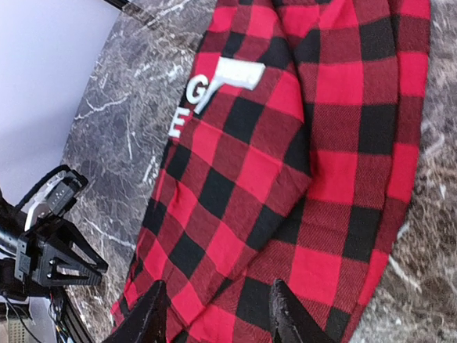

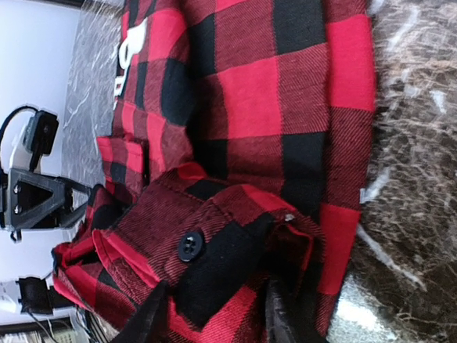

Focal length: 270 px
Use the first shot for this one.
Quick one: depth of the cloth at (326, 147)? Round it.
approximately 19 cm
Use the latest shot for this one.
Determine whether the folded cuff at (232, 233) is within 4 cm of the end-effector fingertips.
yes
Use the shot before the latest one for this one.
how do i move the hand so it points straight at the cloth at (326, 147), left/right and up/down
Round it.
8 cm right, 1 cm up
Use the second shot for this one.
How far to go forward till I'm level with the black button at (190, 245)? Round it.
approximately 1 cm
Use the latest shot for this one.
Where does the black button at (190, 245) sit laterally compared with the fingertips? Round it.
1 cm left
